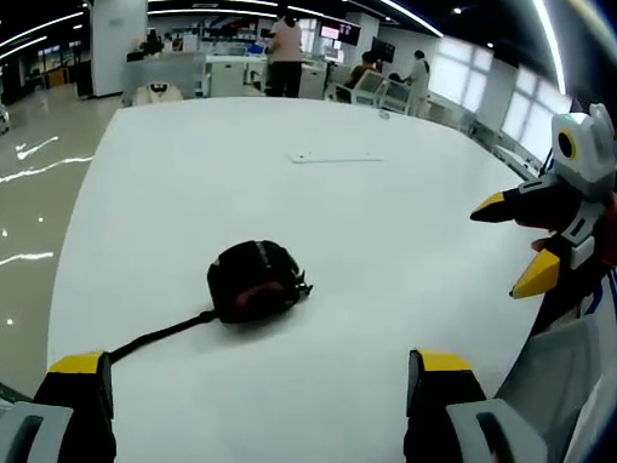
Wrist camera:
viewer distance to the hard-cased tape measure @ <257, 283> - 8.6 in
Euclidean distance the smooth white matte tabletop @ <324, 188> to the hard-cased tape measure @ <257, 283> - 12.3 in
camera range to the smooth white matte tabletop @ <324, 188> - 19.4 in
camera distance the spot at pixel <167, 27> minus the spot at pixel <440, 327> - 130.7 in
